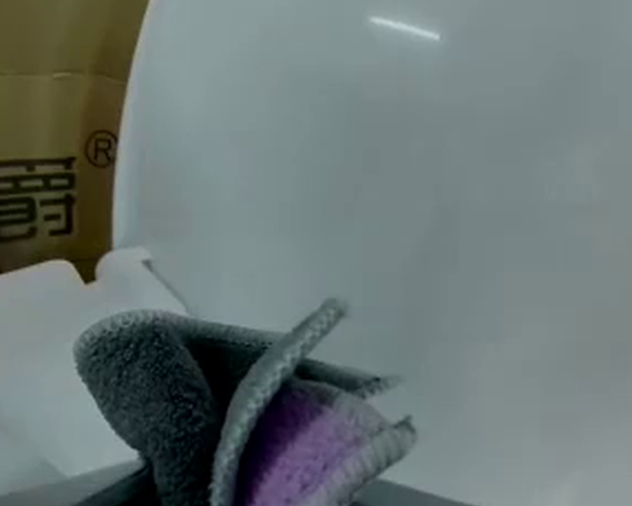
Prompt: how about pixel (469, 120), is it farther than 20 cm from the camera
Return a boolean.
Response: false

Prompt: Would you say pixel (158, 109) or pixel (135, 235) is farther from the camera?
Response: pixel (135, 235)

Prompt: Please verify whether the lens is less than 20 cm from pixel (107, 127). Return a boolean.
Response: false

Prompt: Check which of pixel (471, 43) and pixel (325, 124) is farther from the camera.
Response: pixel (325, 124)

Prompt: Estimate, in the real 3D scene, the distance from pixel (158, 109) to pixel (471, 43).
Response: ~13.9 cm

